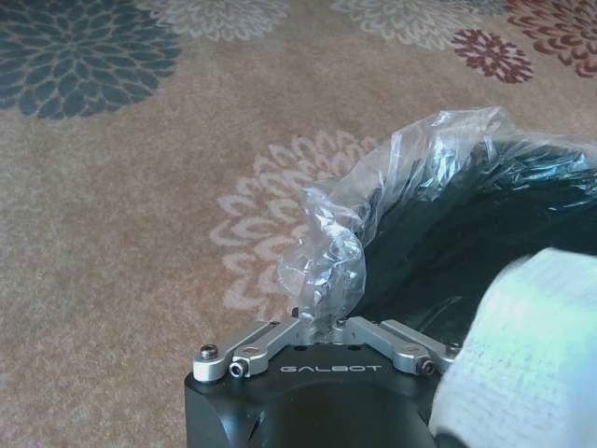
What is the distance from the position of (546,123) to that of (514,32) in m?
0.367

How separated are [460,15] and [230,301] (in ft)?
3.254

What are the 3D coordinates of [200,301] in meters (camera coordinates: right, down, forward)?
(-0.126, 0.090, 0.463)

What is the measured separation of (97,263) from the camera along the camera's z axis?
0.466 m

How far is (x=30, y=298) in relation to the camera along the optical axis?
1.411ft

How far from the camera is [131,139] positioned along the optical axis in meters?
0.578

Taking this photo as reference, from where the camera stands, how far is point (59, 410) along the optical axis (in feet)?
1.243

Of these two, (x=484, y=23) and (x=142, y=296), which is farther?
(x=484, y=23)

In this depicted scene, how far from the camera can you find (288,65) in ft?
2.434

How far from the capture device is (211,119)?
63.0cm

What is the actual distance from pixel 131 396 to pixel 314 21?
82.7 cm

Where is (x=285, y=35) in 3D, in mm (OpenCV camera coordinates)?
(-31, -423, 797)

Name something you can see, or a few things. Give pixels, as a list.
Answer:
- clear liner bag [327, 265]

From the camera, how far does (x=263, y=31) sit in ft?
2.596

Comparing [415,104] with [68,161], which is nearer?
[68,161]

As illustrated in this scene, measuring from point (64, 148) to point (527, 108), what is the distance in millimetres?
909

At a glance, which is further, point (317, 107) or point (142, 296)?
point (317, 107)

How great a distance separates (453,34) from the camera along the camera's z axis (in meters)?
0.927
